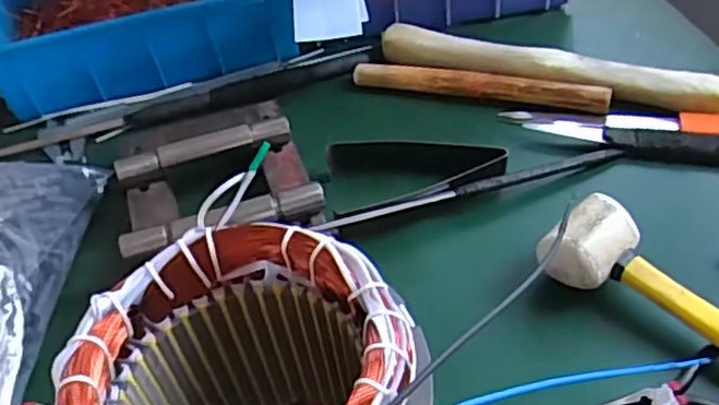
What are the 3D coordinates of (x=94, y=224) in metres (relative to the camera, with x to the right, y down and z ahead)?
(-0.214, 0.018, 0.602)

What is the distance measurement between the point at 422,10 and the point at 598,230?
0.352 meters

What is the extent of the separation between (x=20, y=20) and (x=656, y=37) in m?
0.670

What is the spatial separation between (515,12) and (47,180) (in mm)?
477

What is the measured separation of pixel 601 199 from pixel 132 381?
1.052 ft

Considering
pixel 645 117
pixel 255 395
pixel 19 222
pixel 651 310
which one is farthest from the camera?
pixel 645 117

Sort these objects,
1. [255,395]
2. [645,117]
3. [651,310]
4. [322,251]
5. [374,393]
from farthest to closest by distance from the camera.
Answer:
1. [645,117]
2. [651,310]
3. [255,395]
4. [322,251]
5. [374,393]

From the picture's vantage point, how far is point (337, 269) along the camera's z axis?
0.992 ft

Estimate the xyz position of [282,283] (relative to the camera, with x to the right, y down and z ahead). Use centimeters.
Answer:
(-3.5, 3.8, 33.7)

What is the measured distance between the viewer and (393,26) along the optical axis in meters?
0.698

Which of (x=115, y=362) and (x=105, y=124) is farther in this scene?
(x=105, y=124)

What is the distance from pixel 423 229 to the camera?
1.863 feet

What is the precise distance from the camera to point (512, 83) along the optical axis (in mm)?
630

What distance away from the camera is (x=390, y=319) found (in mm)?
287

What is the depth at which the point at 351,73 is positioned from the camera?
0.685 m

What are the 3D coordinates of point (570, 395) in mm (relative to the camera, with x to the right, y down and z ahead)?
(133, 121, 426)

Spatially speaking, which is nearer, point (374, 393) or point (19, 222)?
point (374, 393)

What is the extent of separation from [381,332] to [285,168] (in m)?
0.310

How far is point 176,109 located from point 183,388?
37.8 centimetres

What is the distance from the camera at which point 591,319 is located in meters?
0.477

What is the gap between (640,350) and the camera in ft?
1.523

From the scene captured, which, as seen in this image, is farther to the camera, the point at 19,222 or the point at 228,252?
the point at 19,222

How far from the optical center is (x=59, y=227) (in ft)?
1.799
